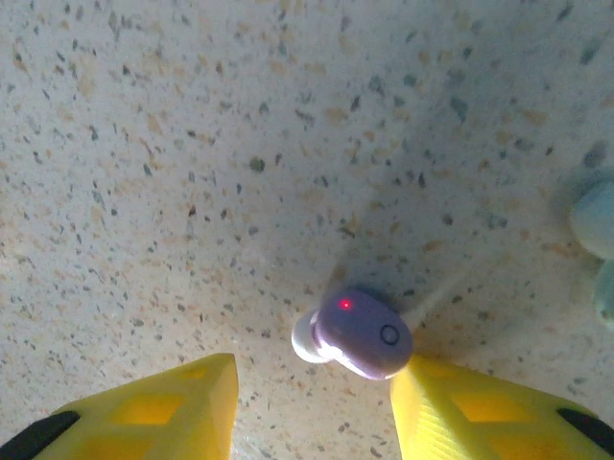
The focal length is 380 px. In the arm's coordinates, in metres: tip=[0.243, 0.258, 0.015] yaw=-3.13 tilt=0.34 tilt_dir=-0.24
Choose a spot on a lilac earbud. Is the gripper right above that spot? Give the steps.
Lilac earbud: at (360, 333)
Where the gripper would land: (321, 357)
Gap right in the picture ≈ 0.012 m
Gap up in the picture ≈ 0.017 m
Picture right, in the arm's axes = (cos(yaw), sin(yaw)) = (cos(-3.13), sin(-3.13)) = (-1.000, -0.012)
Picture up, in the arm's axes = (-sin(yaw), cos(yaw)) = (0.012, -1.000)
Move = gap right · picture right + gap up · picture up = 0.012 · (-1.000, -0.012) + 0.017 · (0.012, -1.000) = (-0.012, -0.017) m
New position = tip + move = (0.243, 0.258) + (-0.012, -0.017) = (0.231, 0.241) m
Distance to move = √((-0.012)² + (-0.017)²) = 0.021 m
Lined up (within 0.02 m)? 0.021 ≥ 0.02, so no
